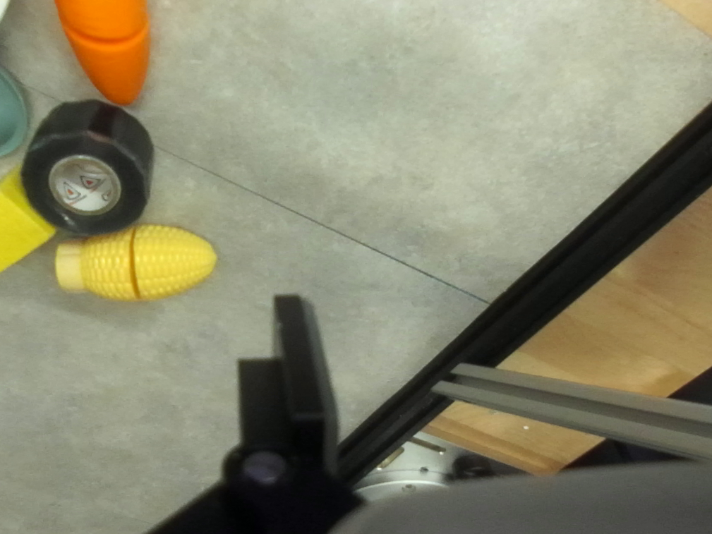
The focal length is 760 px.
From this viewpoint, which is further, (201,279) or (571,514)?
(201,279)

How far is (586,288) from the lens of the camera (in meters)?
0.40

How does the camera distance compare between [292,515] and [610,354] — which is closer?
[292,515]

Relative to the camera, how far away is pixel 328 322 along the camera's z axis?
43.2cm

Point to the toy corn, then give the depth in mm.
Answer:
(137,263), 352 mm

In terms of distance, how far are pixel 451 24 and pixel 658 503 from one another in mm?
274

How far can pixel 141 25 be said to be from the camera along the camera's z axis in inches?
11.37

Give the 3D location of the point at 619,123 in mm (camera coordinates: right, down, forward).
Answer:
(116, -63, 364)

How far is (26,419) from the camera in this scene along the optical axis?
0.47 meters

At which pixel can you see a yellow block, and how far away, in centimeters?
(2, 222), 33.1 centimeters

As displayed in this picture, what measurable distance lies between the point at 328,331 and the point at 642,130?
0.19 m

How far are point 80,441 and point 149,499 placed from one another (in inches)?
3.18

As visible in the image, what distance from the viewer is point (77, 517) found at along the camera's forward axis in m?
0.54

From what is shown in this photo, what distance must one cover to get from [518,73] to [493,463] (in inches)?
10.79

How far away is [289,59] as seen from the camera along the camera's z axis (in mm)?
328

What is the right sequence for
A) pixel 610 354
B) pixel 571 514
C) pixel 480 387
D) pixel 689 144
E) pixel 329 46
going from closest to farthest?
1. pixel 571 514
2. pixel 329 46
3. pixel 689 144
4. pixel 480 387
5. pixel 610 354

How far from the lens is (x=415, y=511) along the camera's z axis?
0.08m

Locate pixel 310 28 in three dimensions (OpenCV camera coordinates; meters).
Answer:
(-0.019, -0.098, 0.321)

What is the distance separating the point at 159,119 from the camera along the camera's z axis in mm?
340
